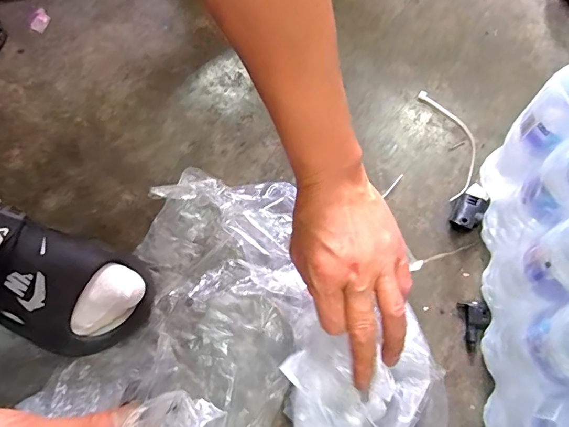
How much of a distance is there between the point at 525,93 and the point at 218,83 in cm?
38.5

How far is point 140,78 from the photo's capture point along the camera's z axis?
1.792ft

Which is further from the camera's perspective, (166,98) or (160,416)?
(166,98)

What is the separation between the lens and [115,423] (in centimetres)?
26.2

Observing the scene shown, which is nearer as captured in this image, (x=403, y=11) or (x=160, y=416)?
(x=160, y=416)

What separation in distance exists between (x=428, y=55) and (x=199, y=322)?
0.433 m

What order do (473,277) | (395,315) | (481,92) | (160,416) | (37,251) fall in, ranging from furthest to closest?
1. (481,92)
2. (473,277)
3. (37,251)
4. (395,315)
5. (160,416)

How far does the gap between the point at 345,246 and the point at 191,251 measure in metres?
0.211

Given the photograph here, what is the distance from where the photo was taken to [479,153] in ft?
1.609

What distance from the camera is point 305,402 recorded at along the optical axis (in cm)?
34.1

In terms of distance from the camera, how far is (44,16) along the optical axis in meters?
0.573

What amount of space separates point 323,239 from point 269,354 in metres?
0.163

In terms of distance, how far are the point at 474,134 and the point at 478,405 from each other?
0.300 metres

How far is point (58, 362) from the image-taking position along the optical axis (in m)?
0.434

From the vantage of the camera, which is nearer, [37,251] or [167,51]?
[37,251]

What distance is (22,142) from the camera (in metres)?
0.523

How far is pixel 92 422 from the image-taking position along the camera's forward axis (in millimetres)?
257

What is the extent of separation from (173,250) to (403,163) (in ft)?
0.934

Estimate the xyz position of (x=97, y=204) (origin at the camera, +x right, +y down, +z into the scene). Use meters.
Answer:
(-0.225, -0.010, 0.495)

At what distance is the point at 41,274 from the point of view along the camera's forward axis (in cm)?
39.0

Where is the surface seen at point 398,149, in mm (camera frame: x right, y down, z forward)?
(137, -77, 492)

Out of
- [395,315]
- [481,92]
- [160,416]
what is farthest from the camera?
[481,92]

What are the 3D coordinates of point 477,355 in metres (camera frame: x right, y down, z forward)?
(0.194, 0.143, 0.415)
